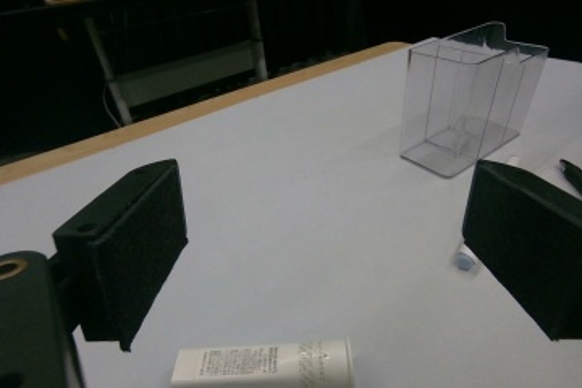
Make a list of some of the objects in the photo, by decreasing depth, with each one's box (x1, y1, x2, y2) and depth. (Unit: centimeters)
1. clear plastic container: [399, 23, 548, 178], 26.5 cm
2. white tube: [171, 338, 354, 388], 16.9 cm

